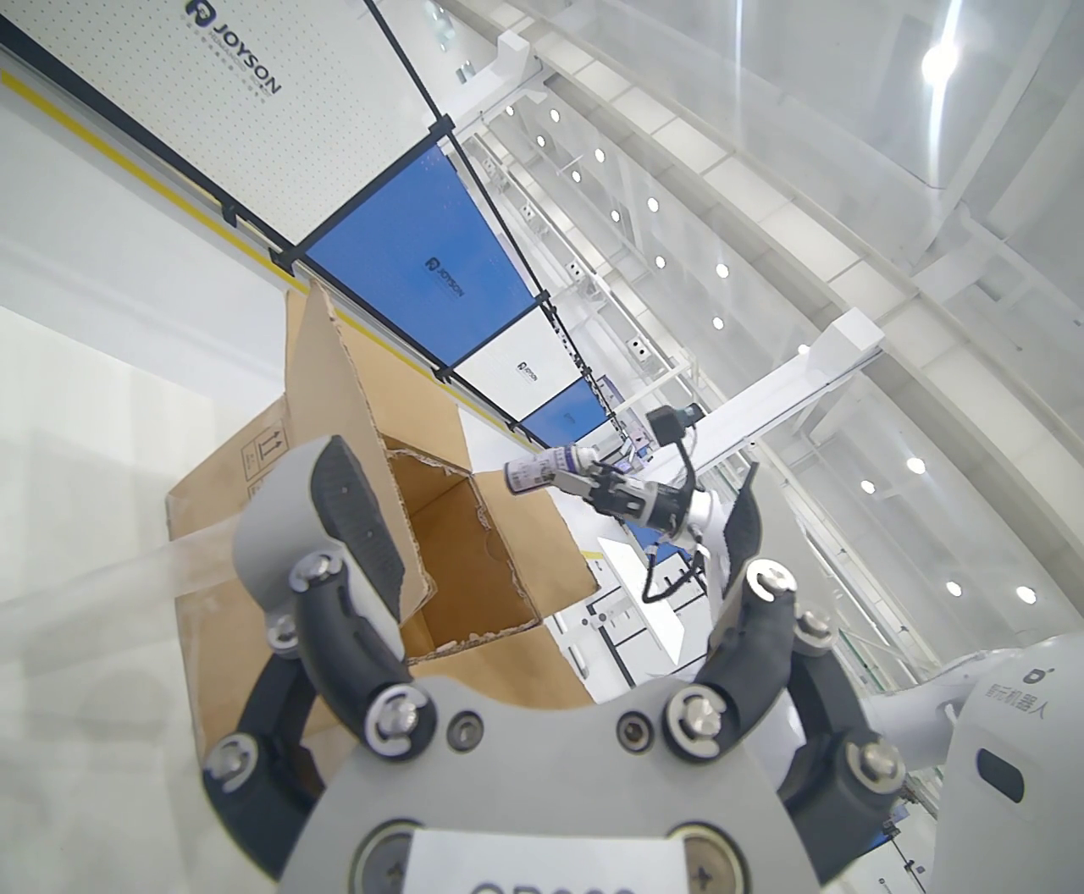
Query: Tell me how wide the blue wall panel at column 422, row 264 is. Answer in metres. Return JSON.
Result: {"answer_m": 0.926}
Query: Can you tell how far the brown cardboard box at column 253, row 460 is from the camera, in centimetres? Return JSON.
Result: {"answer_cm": 30.5}
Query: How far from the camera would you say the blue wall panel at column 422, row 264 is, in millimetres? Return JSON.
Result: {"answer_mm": 2439}
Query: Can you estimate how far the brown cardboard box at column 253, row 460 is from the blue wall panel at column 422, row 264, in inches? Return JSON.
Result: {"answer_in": 97.5}
